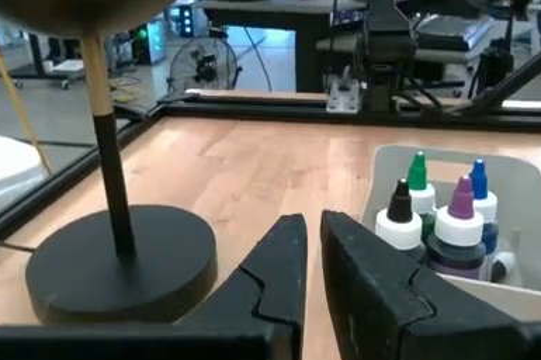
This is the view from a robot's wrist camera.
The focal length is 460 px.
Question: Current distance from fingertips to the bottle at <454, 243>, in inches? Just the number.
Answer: 7.6

